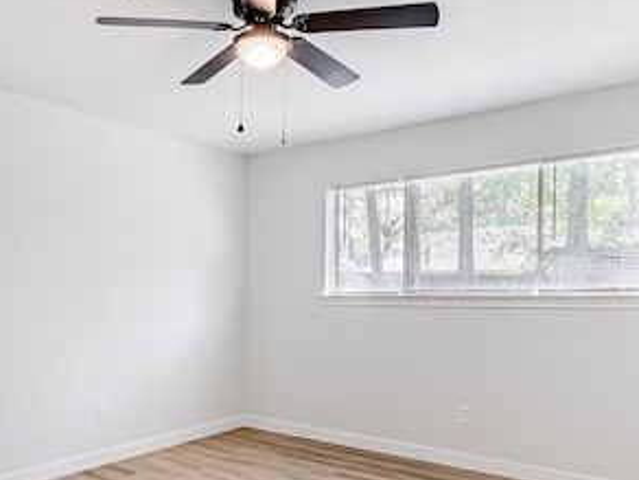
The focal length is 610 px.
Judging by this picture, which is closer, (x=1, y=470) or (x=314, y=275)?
(x=1, y=470)

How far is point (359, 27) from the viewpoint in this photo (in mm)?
2427

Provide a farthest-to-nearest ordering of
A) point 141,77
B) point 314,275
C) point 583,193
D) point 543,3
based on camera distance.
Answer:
point 314,275 > point 583,193 > point 141,77 > point 543,3

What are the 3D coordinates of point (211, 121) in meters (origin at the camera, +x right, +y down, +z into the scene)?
(-0.83, -0.87, 4.52)

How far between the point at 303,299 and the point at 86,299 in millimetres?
1925

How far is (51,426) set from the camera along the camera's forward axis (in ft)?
12.4

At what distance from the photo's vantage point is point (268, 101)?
13.5 feet

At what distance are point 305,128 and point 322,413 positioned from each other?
2.34 m

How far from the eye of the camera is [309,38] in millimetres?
3171

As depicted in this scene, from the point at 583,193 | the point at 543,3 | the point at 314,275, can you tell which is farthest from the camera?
the point at 314,275

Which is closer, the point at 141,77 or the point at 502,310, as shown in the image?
the point at 141,77

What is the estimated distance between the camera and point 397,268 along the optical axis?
500 centimetres

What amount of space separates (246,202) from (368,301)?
1.55 meters

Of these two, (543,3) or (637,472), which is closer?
(543,3)

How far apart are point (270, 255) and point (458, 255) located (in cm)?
166

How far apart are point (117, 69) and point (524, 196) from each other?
2828mm

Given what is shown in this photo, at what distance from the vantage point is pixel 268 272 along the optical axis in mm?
5545

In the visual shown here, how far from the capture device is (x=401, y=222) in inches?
197

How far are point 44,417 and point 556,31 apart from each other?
145 inches

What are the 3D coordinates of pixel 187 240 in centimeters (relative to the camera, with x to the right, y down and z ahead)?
(-114, 0, 504)

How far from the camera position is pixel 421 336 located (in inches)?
186

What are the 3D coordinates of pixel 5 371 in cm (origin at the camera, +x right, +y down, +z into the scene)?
(-199, 83, 351)

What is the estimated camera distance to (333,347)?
201 inches
